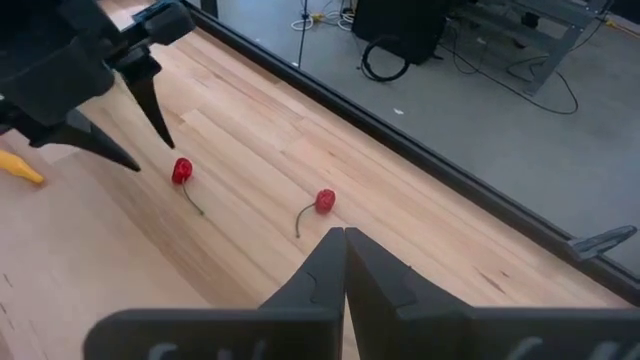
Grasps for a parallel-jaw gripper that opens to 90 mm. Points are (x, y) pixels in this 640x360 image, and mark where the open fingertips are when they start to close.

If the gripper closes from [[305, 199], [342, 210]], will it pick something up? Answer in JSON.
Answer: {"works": true}

